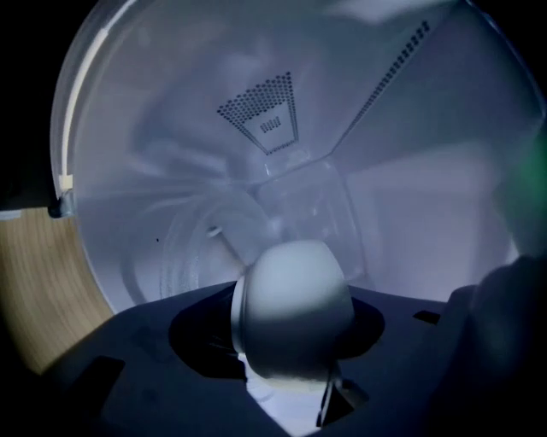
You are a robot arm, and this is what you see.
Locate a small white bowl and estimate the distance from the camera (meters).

(294, 306), 0.06 metres

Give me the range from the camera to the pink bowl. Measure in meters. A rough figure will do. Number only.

Not visible.

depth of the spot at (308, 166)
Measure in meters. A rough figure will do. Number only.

0.23

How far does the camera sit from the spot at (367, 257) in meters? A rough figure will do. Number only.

0.21

